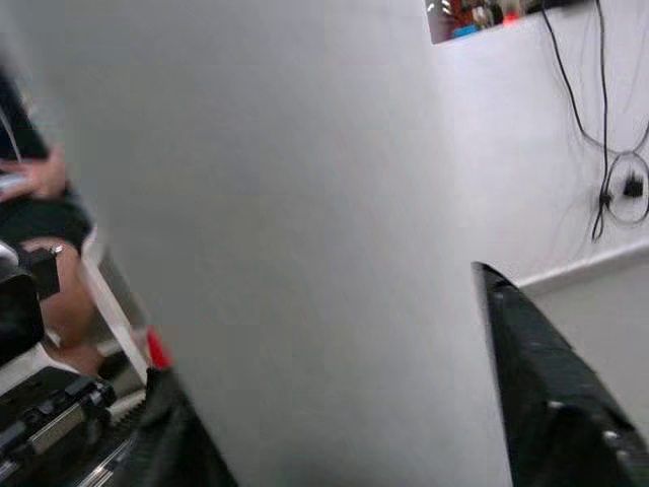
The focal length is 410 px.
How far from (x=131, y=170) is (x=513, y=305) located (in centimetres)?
6.7

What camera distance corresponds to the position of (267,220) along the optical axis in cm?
4.7

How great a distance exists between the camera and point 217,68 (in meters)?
0.043

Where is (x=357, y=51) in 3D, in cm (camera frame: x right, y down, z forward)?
(0.4, -2.1, 4.5)

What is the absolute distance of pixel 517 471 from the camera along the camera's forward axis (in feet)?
0.226

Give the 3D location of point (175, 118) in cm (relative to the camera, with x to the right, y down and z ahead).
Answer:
(-1.6, -1.3, 4.4)

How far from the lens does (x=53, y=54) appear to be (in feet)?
0.141

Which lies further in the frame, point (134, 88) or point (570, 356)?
point (570, 356)

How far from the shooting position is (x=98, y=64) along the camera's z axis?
43mm

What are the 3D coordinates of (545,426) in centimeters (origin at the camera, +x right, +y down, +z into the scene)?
(3.2, 2.7, 5.9)

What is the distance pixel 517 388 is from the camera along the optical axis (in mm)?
64

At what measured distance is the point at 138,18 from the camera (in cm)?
4.3

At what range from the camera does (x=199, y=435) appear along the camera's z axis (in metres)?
0.062

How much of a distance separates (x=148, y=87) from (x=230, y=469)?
5.7 centimetres

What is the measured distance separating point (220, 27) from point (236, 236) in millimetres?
22

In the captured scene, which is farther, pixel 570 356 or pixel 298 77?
pixel 570 356

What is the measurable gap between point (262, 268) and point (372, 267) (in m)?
0.013

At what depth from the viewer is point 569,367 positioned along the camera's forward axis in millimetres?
63
